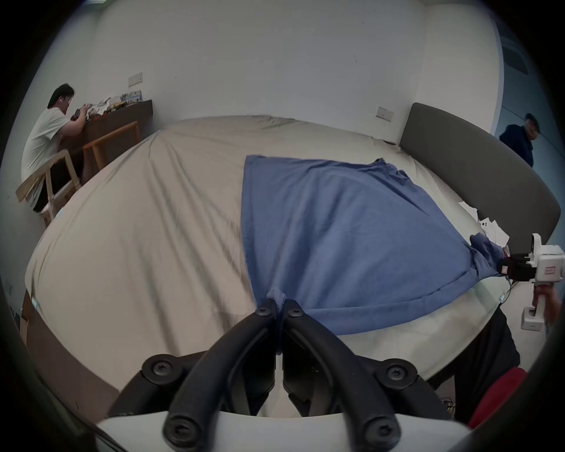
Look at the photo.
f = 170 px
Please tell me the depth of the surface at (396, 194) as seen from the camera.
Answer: 41.6 cm
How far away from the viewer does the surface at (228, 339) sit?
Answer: 6.1 cm
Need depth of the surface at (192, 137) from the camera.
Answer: 62.2 cm
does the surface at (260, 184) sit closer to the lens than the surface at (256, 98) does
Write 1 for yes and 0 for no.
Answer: 1
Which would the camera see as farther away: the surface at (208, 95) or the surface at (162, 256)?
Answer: the surface at (208, 95)
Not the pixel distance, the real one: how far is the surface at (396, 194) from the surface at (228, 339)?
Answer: 52.5 cm
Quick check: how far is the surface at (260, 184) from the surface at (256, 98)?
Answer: 110.2 cm
